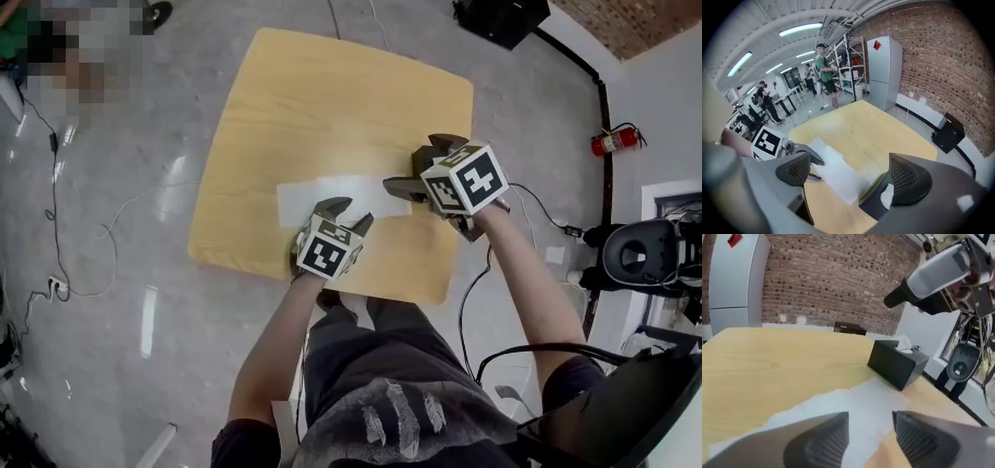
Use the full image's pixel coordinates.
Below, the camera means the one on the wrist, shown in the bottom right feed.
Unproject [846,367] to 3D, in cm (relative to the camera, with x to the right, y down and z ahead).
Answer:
(-0.5, 3.8, 25.6)

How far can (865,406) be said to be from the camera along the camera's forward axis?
0.161 meters

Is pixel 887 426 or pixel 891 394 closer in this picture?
pixel 887 426

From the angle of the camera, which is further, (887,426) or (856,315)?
(856,315)

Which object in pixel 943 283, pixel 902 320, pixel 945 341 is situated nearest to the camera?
pixel 943 283

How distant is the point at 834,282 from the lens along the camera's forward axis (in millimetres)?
1623

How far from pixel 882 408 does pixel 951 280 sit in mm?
206

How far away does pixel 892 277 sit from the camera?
71.27 inches

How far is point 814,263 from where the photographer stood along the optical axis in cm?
140.6

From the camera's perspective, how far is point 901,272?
5.867 ft

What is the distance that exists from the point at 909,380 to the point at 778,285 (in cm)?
194.7

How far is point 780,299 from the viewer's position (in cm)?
149.9

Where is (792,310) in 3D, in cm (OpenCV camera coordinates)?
(-87.2, -62.1, 162.7)

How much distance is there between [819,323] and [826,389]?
5.967 feet

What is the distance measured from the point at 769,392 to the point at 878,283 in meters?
2.211

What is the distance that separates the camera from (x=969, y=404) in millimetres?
969

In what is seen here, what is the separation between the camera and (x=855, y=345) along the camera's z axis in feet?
1.330

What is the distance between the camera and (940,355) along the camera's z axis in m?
1.688

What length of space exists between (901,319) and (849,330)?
1446 millimetres

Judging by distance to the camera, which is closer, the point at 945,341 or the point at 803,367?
the point at 803,367

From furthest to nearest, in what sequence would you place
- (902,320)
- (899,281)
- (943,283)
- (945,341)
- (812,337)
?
(902,320)
(899,281)
(945,341)
(812,337)
(943,283)

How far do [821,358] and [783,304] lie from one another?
5.672ft

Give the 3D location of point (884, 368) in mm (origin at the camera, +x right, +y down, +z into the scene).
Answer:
(82, 42, 244)
